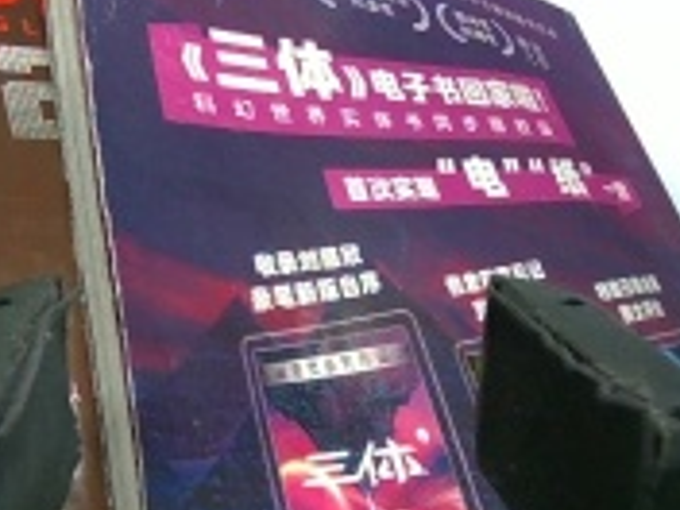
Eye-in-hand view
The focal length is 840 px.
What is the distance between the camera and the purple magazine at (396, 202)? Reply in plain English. Estimated at 184 mm.
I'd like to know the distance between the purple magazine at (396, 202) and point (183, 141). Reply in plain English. About 51 mm, straight-line.
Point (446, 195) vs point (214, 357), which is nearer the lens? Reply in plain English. Point (214, 357) is closer.
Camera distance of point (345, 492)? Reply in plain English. Somewhere near 139 mm.
